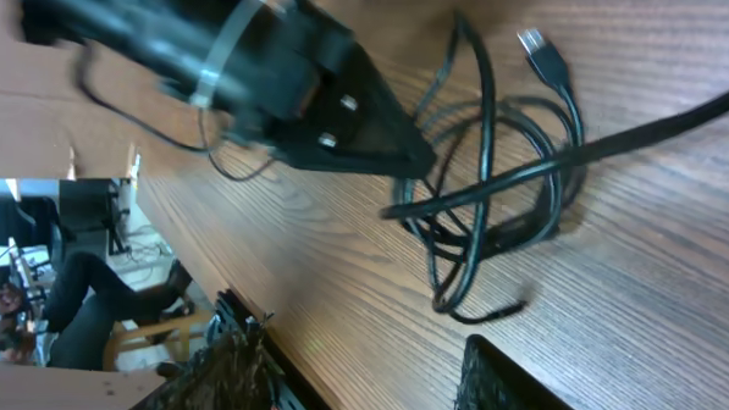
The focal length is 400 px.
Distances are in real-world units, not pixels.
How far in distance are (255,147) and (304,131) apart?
0.33 meters

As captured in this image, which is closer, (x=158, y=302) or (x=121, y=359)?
(x=121, y=359)

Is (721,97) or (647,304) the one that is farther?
(647,304)

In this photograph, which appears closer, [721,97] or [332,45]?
[332,45]

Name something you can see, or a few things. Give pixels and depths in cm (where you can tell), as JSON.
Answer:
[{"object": "plug", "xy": [545, 54], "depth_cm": 25.9}, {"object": "cables", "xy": [500, 190]}]

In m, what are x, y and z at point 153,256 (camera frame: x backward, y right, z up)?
(-3.067, -1.652, -0.406)

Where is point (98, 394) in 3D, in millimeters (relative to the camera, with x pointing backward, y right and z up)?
(-302, -207, -148)

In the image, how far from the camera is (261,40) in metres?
0.17

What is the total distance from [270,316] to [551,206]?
37.4 centimetres

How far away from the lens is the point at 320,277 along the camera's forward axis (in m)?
0.43

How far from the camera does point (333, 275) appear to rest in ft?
1.37

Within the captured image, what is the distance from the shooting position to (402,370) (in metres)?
0.36

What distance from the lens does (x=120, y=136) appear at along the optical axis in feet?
2.52

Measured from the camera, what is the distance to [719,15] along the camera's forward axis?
20.3 cm

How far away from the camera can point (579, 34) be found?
9.67 inches

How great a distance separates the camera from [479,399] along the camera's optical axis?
8.2cm

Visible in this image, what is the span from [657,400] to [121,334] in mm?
2019

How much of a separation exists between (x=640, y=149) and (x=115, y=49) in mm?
282
